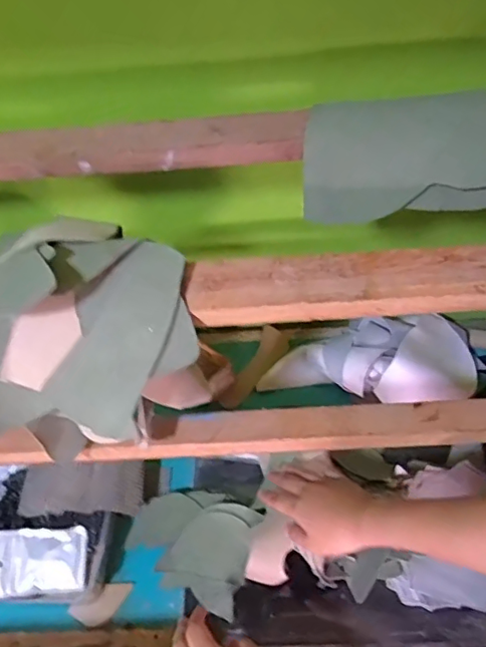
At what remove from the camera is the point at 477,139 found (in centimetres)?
43.6

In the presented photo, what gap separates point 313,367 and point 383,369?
10.8 centimetres

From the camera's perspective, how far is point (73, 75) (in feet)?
2.029

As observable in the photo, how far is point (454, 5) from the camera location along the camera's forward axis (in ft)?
1.854

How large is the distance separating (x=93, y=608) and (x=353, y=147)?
578 mm

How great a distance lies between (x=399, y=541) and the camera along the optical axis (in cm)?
48.5

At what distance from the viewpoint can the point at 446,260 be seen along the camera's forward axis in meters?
0.361

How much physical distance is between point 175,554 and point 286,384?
274mm

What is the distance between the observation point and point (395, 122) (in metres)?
0.448

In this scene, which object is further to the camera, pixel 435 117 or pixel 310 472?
pixel 310 472

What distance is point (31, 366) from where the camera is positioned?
364 mm

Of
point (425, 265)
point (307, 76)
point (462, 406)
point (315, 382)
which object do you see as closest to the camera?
point (425, 265)

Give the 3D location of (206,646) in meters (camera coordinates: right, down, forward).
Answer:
(-0.028, 0.255, 0.454)

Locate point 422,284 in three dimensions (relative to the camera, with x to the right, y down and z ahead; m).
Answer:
(0.113, -0.024, 0.355)

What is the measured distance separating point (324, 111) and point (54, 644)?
0.632 meters

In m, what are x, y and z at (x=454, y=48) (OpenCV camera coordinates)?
(0.213, -0.275, 0.571)

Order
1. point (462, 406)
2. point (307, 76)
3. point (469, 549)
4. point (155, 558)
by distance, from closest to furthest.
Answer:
point (469, 549) < point (462, 406) < point (307, 76) < point (155, 558)

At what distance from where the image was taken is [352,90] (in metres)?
0.585

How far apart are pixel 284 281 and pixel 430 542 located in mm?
260

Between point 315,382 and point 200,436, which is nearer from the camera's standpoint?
point 200,436

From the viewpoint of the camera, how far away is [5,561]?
2.137 feet

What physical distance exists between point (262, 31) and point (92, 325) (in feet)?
1.258

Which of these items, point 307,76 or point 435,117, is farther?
point 307,76
